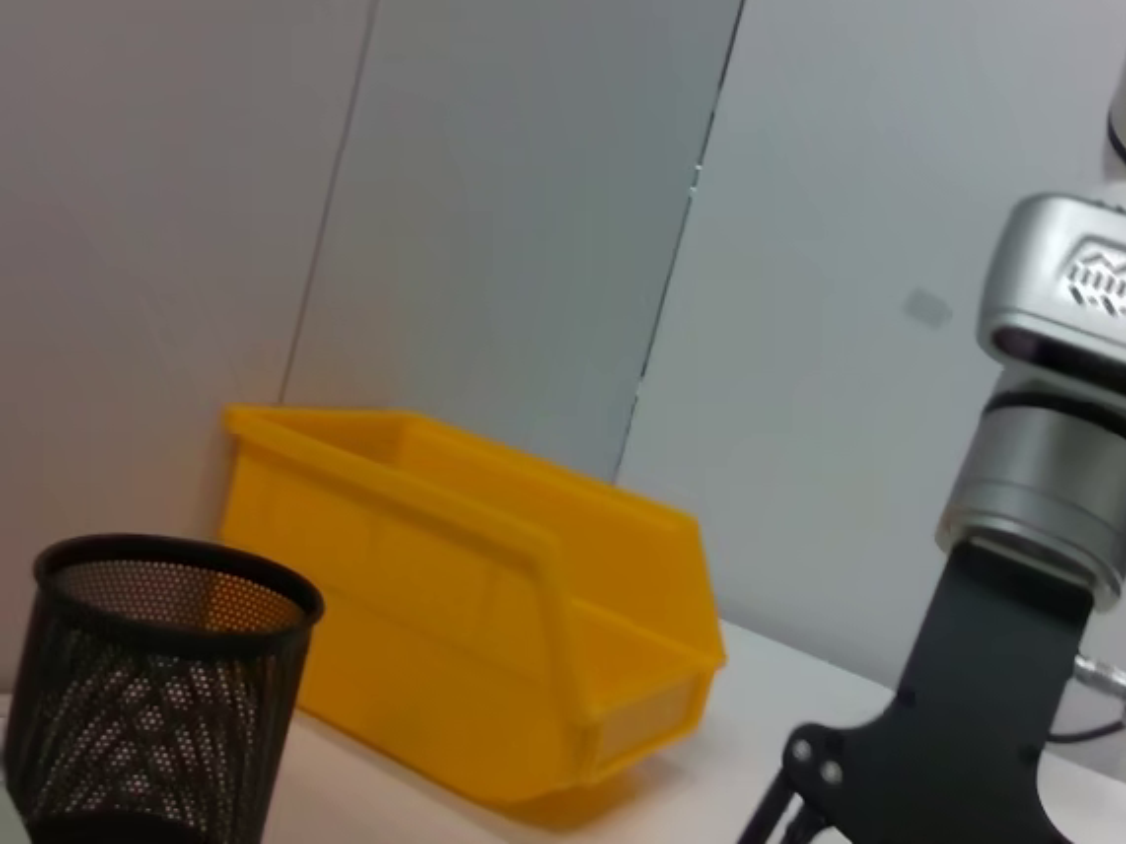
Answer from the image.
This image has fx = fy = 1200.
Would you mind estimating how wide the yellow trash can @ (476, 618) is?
Probably around 9.4 in.

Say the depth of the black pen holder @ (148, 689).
That's 12.8 in.

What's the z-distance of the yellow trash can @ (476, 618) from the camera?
Its depth is about 19.2 in.

